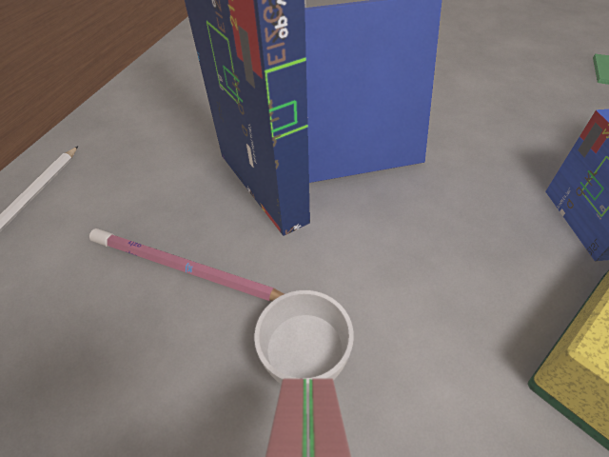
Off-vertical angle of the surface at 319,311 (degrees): 10°
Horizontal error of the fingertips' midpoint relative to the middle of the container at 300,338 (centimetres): 4.2 cm
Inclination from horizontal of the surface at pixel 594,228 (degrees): 90°
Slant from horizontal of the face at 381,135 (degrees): 75°
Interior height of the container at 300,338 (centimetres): 1.7 cm
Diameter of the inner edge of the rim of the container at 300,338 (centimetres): 4.1 cm
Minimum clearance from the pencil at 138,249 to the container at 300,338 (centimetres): 0.4 cm
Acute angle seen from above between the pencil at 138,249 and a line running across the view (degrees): 21°
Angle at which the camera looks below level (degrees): 49°
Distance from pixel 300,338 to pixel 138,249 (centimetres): 11.2 cm
